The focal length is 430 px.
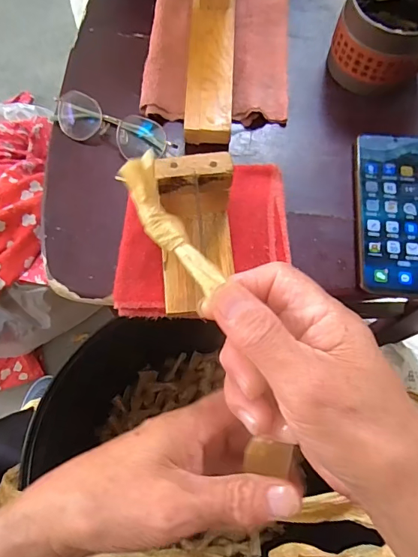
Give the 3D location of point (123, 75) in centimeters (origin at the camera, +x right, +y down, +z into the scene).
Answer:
(-9.2, -21.8, 46.0)

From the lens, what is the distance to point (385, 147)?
42.6 cm

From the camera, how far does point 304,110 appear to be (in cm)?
45.3

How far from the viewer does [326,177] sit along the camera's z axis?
430 mm

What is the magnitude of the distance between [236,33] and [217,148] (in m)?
0.146

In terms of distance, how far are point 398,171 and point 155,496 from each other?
35.9 centimetres

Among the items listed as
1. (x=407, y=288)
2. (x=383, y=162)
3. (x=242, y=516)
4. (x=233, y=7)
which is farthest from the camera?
(x=233, y=7)

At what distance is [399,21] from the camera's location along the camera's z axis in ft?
1.496

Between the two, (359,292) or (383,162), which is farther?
(383,162)

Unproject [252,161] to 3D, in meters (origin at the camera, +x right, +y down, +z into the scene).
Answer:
(0.043, -0.116, 0.429)

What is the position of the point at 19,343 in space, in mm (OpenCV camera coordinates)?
(-312, 108, 694)

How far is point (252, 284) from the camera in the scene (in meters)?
0.229

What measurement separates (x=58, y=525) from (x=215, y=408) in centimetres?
10.0

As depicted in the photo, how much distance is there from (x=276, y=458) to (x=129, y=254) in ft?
0.696

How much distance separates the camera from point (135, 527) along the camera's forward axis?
0.207 meters

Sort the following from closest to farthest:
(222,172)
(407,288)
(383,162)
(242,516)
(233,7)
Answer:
(242,516) < (222,172) < (407,288) < (383,162) < (233,7)

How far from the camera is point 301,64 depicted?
0.477 meters

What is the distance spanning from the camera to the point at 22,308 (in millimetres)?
666

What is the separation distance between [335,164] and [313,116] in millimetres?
59

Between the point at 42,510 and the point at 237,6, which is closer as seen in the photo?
the point at 42,510

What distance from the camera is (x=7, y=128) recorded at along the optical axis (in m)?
0.773

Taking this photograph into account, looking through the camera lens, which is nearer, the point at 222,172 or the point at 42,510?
the point at 42,510

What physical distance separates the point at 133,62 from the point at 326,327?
0.393 meters
